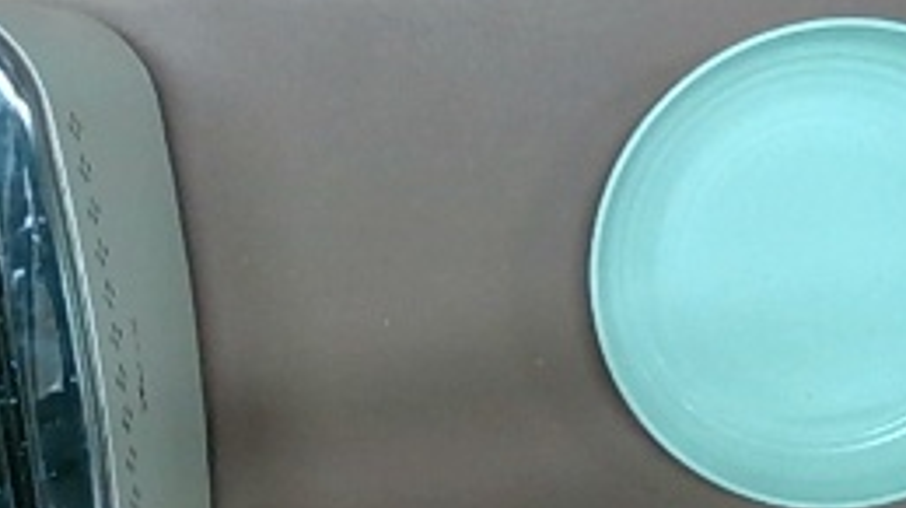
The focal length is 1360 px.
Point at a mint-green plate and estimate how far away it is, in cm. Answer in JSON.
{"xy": [844, 225], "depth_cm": 55.6}
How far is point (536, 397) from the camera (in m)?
0.573
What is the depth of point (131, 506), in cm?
42.2
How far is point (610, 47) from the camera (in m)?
0.552
